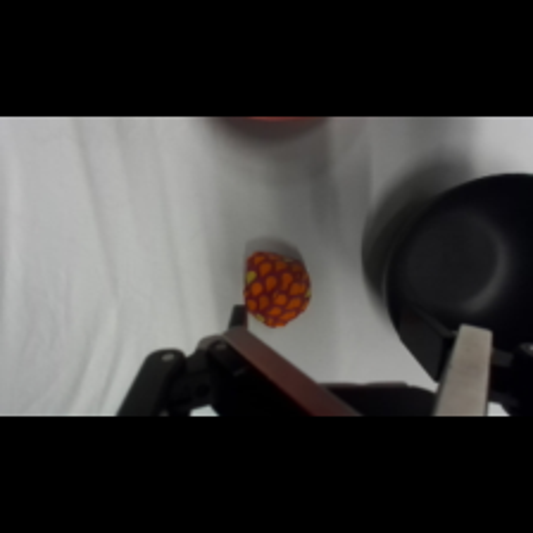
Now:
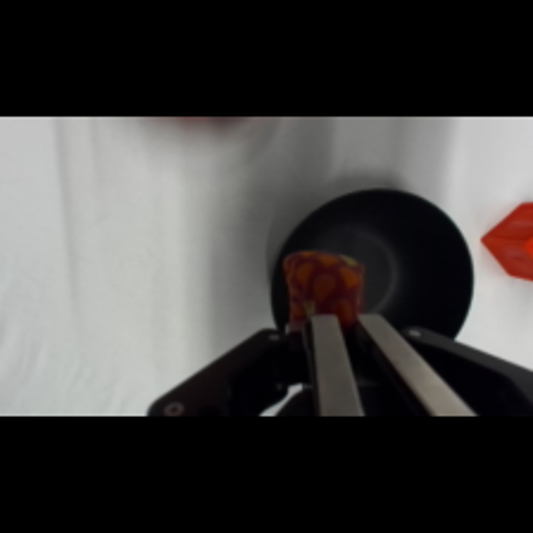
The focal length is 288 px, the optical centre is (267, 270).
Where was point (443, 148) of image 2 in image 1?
out of view
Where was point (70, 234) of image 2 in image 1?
[172, 249]
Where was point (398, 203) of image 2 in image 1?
[520, 185]
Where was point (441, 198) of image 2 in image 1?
out of view
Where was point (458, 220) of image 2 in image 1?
out of view
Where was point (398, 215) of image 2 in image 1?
[515, 196]
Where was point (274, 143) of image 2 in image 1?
[367, 135]
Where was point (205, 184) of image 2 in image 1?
[297, 186]
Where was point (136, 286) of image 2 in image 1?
[236, 292]
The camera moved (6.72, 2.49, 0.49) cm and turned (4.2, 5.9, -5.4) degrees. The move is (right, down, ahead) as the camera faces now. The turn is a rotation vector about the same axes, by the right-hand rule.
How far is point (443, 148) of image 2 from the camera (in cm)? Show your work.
Same point in image 1: out of view, so can't triangulate
Depth: about 28.7 cm
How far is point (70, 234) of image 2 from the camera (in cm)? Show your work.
Same point in image 1: (172, 249)
Lens distortion: small
With the camera's turn undone = (172, 249) rotated by (-4.2, -5.9, 5.4) degrees = (140, 259)
Disparity in x = 140 - 70 = 70 px
Pixels from centre = 140 - 267 = -127 px
Depth = (focal length * move right - pixels from centre * move ahead) / disparity = (288 * 6.72 - (-127) * 0.49) / 70 = (1935.36 - (-62.23)) / 70 = 1997.59 / 70 = 28.5 cm
